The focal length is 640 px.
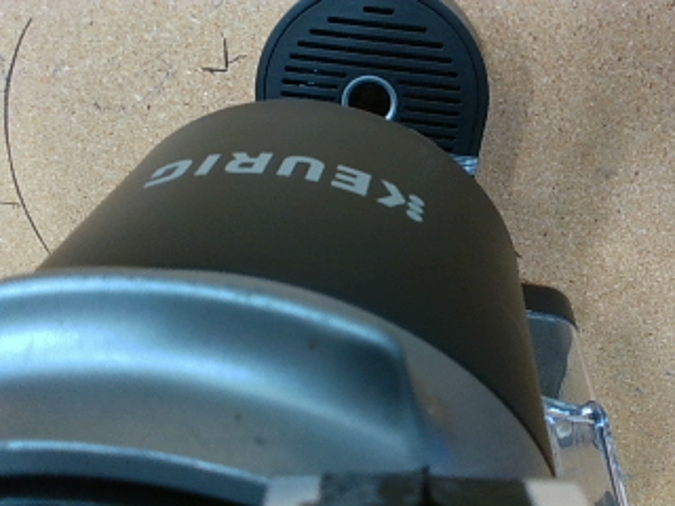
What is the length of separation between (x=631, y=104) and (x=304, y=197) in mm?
283

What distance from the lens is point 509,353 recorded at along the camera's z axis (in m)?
0.115

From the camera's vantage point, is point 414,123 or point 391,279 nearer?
point 391,279

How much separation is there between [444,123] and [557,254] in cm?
12.2

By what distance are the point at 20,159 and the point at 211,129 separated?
12.51 inches

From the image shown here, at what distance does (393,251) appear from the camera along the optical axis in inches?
4.36

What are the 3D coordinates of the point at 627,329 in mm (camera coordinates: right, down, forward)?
(180, 50, 418)

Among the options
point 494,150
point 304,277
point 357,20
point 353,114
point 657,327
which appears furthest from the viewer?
point 657,327

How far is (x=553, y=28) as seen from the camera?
32.7cm

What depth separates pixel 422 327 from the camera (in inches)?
3.87

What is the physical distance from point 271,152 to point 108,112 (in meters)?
0.291

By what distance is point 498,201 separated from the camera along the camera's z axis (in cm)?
38.2

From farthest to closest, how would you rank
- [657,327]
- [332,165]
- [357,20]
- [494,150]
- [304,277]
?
[657,327] > [494,150] > [357,20] > [332,165] > [304,277]

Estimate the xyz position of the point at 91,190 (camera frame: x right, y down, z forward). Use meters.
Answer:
(-0.164, -0.039, 0.416)

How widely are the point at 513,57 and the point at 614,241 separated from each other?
5.06 inches

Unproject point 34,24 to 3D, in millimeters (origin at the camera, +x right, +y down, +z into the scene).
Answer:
(-175, -127, 362)

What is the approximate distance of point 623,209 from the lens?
374 mm

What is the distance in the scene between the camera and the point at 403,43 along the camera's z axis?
0.313 metres

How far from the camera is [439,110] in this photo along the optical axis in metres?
0.328

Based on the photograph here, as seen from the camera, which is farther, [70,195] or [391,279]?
[70,195]

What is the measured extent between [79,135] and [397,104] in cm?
20.1

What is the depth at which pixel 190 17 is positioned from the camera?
349mm

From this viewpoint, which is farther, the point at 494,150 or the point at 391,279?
the point at 494,150
